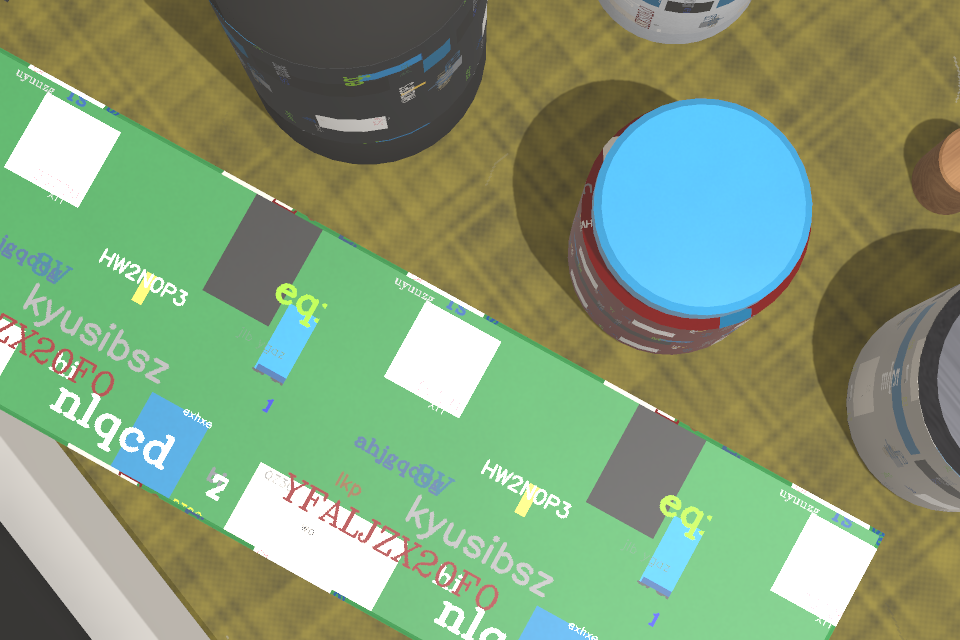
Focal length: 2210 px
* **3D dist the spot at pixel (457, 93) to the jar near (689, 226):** 104 millimeters
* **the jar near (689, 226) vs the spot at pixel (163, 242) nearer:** The spot at pixel (163, 242)
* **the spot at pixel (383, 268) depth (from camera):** 377 millimeters
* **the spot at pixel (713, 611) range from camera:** 372 millimeters
